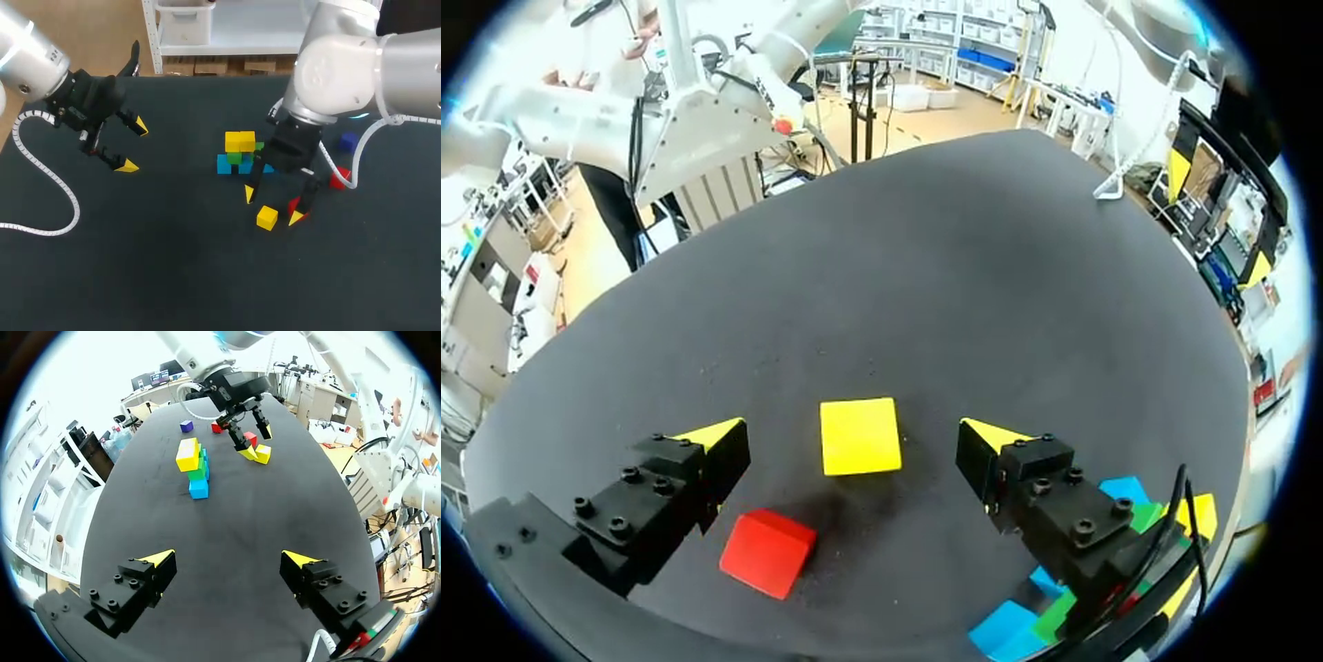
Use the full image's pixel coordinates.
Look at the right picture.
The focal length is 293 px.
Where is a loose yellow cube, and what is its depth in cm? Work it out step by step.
Position in the image: (861, 435)
Edge pixels: (821, 439), (899, 434)
Span in pixels = √((899 - 821)² + (439 - 434)²) = 78 px
Physical span ≈ 2.9 cm
Distance from the camera = focal length · physical span / span in pixels = 293 · 2.9 / 78 = 10.9 cm
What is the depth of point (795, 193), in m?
0.234
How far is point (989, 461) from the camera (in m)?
0.073
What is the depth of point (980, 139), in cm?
31.6
